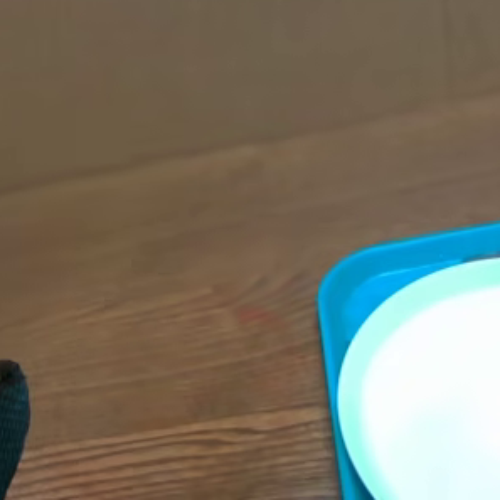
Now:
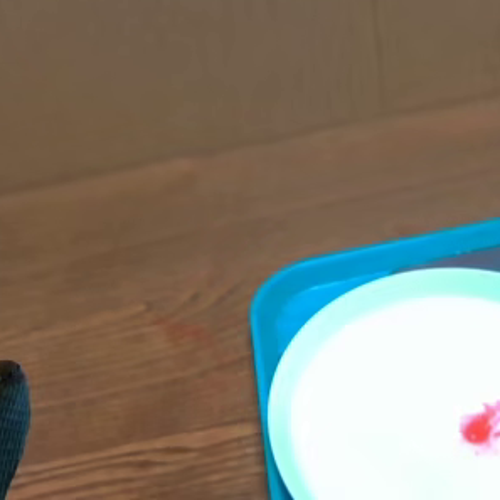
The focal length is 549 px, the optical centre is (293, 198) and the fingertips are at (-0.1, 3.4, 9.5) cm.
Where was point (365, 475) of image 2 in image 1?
[438, 466]
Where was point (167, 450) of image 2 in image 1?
[235, 430]
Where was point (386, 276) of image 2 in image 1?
[457, 265]
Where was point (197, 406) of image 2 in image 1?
[265, 389]
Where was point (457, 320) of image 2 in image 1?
out of view
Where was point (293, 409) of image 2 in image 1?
[364, 398]
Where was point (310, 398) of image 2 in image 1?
[382, 387]
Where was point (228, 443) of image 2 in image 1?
[296, 427]
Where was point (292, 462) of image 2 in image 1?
[362, 449]
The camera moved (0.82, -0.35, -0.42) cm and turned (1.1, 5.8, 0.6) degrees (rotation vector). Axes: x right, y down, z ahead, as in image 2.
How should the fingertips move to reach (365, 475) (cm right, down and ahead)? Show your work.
In image 1: (438, 466)
Lens distortion: small
Without the rotation = (438, 466) rotated by (-1.1, -5.8, -0.6) degrees = (384, 472)
Shift in x = 384 - 365 = 19 px
Pixels from centre = 384 - 293 = 91 px
Depth = (focal length * move right - pixels from centre * move ahead) / shift = (549 * 0.82 - 91 * (-0.42)) / 19 = (450.18 - (-38.22)) / 19 = 488.4 / 19 = 25.7 cm
Right of the camera = (x - centre x) * depth / focal length = (365 - 293) * 25.7 / 549 = 3.4 cm
Down from the camera = (y - centre y) * depth / focal length = (475 - 198) * 25.7 / 549 = 13.0 cm
Offset = (right, down, depth) - fingertips = (3.4, 13.0, 25.7) - (-0.1, 3.4, 9.5) = (3.5, 9.6, 16.2) cm
Is that point where the fingertips would close? no
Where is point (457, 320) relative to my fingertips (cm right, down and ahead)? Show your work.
In image 1: out of view, so can't triangulate
Depth ~ 32.2 cm
Right of the camera = (x - centre x) * depth / focal length = (457 - 293) * 32.2 / 549 = 9.6 cm
Down from the camera = (y - centre y) * depth / focal length = (320 - 198) * 32.2 / 549 = 7.2 cm
Offset = (right, down, depth) - fingertips = (9.6, 7.2, 32.2) - (-0.1, 3.4, 9.5) = (9.7, 3.8, 22.7) cm
Is that point where the fingertips would close? no
